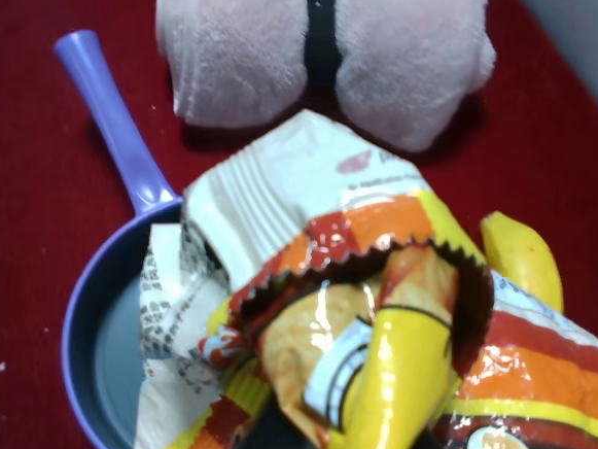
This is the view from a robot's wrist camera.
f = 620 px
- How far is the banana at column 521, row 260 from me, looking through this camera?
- The camera is 0.328 m from the banana at column 521, row 260.
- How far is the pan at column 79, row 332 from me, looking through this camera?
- The camera is 0.300 m from the pan at column 79, row 332.
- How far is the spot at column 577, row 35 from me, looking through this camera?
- The camera is 0.411 m from the spot at column 577, row 35.
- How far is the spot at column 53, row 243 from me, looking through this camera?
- The camera is 0.343 m from the spot at column 53, row 243.
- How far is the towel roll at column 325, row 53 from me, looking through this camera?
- The camera is 0.334 m from the towel roll at column 325, row 53.
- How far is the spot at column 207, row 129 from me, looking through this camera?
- The camera is 0.372 m from the spot at column 207, row 129.
